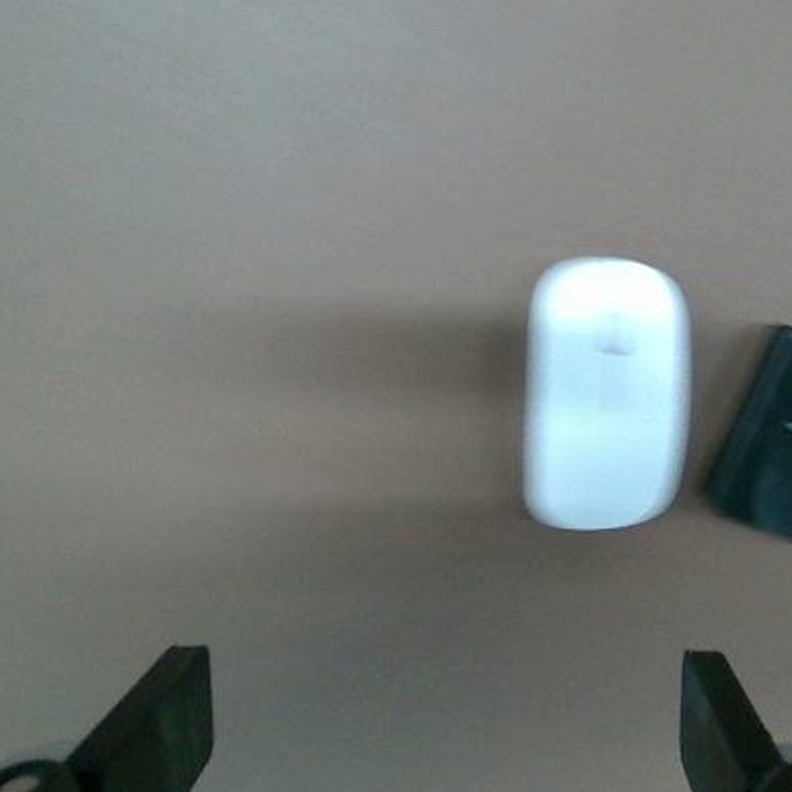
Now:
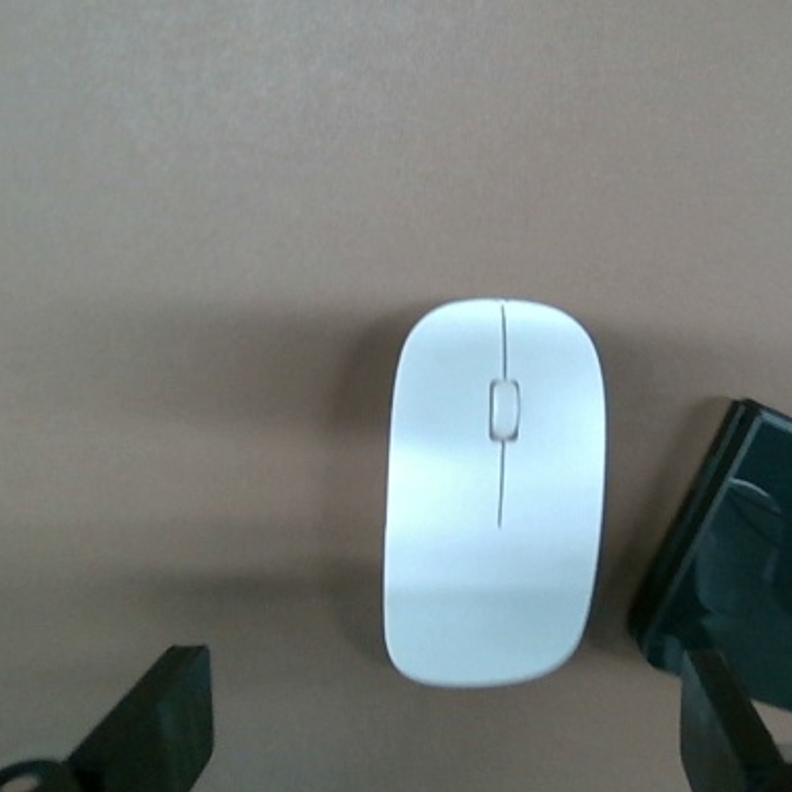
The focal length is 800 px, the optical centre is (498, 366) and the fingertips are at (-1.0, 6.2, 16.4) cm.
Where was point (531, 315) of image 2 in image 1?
[626, 267]
